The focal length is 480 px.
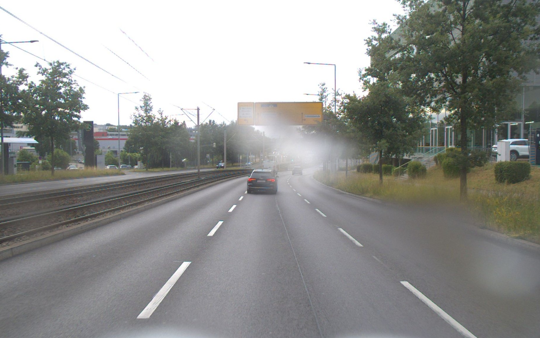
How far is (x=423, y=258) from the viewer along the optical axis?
27.6 ft

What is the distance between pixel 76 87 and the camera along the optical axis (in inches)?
2039

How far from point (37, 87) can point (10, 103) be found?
38.0ft

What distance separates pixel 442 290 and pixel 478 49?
33.9 ft

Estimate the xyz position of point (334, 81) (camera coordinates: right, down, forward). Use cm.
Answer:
(647, -830, 4732)

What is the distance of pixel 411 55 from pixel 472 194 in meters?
5.16

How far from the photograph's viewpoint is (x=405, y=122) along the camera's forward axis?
27968 millimetres

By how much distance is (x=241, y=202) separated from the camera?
2147 cm

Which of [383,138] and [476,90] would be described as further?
[383,138]

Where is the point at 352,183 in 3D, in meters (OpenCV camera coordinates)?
(5.53, 0.93, 31.70)

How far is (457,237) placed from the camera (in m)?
10.9

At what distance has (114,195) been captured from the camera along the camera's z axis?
24.7m

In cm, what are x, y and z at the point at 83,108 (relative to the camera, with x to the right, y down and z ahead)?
(-1916, -593, 4909)

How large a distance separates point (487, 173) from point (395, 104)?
8.98 meters

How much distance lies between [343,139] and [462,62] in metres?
25.0

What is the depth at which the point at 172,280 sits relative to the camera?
21.4ft

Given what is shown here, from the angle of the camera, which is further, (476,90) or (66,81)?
(66,81)

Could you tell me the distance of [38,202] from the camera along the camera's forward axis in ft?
61.7

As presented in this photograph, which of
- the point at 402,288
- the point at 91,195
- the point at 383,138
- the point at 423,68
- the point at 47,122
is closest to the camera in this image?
the point at 402,288

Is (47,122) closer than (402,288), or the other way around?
(402,288)

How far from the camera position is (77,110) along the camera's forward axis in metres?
49.0

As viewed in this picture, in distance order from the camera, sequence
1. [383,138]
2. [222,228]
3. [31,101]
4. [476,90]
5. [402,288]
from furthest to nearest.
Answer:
[31,101] > [383,138] > [476,90] > [222,228] > [402,288]

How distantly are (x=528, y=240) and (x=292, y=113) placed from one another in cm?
4698
